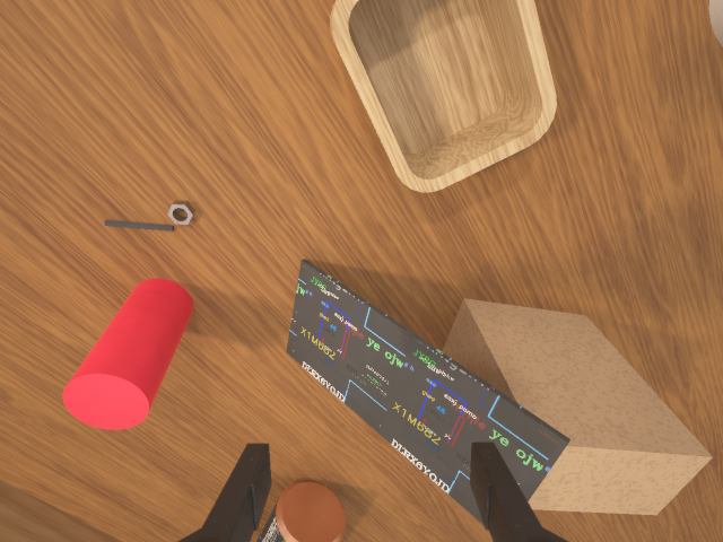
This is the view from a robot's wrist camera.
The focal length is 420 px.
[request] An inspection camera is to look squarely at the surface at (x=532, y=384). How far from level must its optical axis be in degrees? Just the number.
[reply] 0
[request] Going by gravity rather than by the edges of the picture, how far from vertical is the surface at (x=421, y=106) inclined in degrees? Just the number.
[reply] 90
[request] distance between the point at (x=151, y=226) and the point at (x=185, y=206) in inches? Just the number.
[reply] 1
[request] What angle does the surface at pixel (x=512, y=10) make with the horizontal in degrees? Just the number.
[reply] 90
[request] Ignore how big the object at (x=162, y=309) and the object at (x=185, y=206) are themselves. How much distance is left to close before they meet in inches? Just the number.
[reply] 2
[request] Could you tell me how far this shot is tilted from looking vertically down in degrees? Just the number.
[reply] 31
